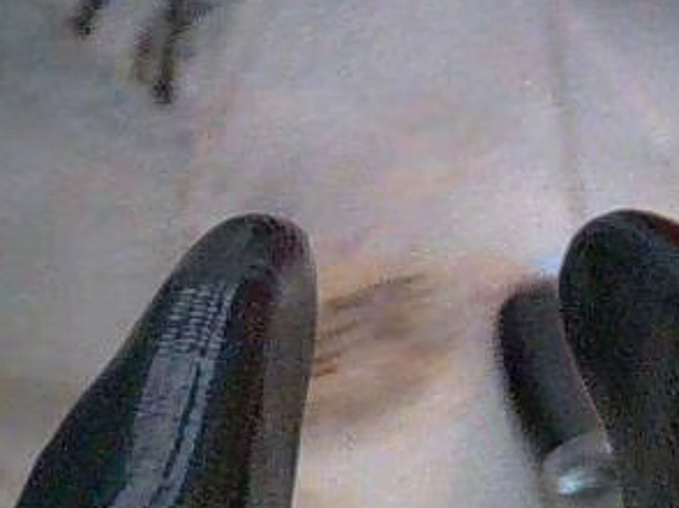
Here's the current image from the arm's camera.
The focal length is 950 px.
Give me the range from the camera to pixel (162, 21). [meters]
0.667 m
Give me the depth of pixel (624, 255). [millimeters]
89 mm
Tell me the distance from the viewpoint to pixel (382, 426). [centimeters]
66.8 cm
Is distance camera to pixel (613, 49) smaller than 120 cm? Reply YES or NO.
YES
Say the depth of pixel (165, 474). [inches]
2.4 in
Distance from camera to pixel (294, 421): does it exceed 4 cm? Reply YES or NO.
YES
